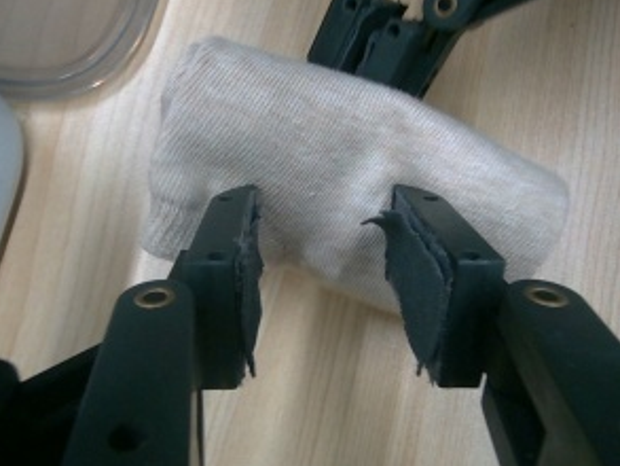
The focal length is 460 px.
Operator: Compare the depth of the spot at pixel (257, 147) and the spot at pixel (26, 272); which is closer to the camera?
Robot: Between the spot at pixel (257, 147) and the spot at pixel (26, 272), the one that comes first in depth is the spot at pixel (257, 147).
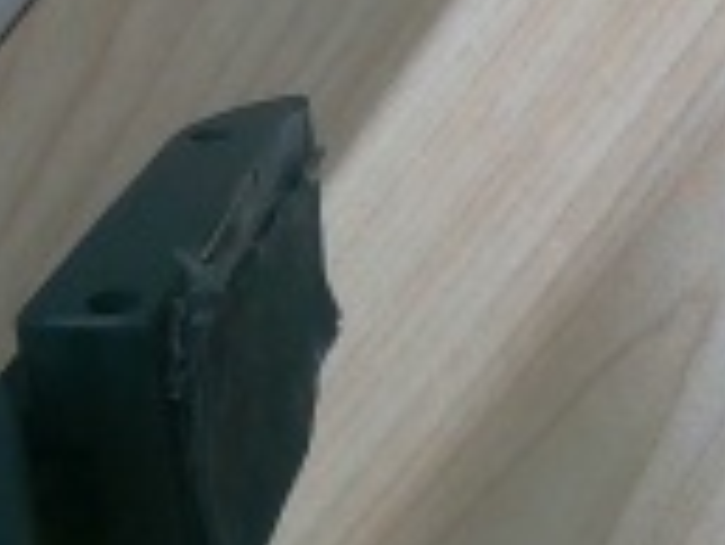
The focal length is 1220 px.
Operator: Compare the depth of the spot at pixel (244, 132) and the spot at pixel (64, 238); which is closer to the camera?
Robot: Between the spot at pixel (244, 132) and the spot at pixel (64, 238), the one that comes first in depth is the spot at pixel (244, 132).
